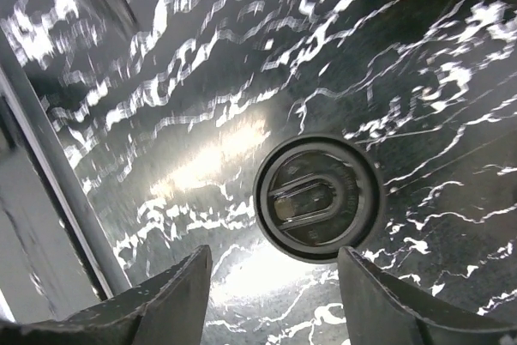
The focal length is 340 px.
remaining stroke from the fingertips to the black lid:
6.8 cm
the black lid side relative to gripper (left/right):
right
